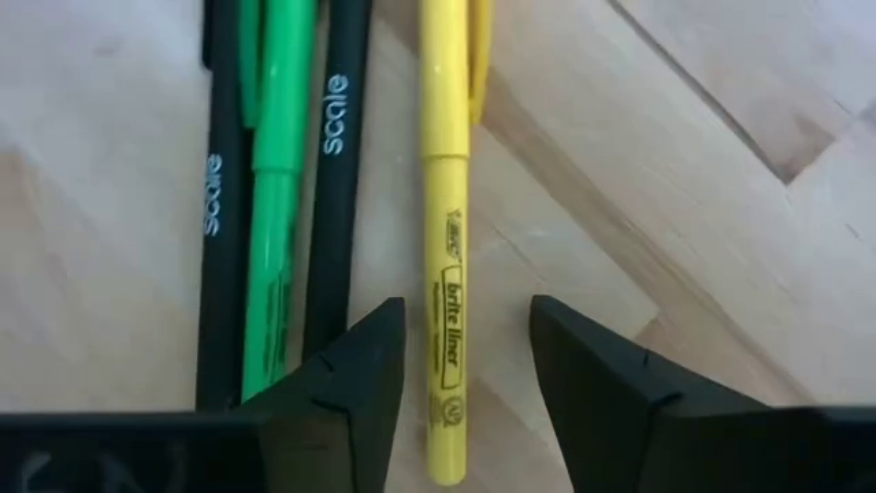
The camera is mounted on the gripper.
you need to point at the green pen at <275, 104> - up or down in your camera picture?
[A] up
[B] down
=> [A] up
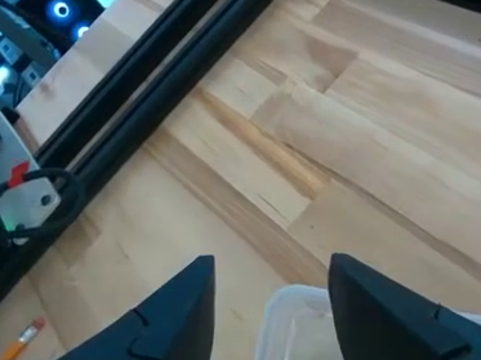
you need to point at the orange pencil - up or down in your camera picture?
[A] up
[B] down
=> [B] down
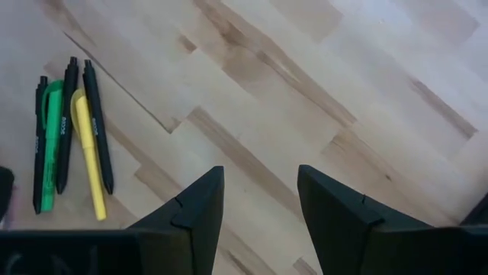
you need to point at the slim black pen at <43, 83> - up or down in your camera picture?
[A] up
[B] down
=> [A] up
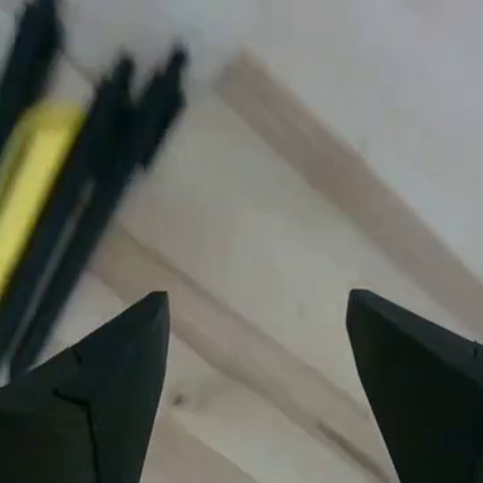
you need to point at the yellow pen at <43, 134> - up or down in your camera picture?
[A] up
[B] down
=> [A] up
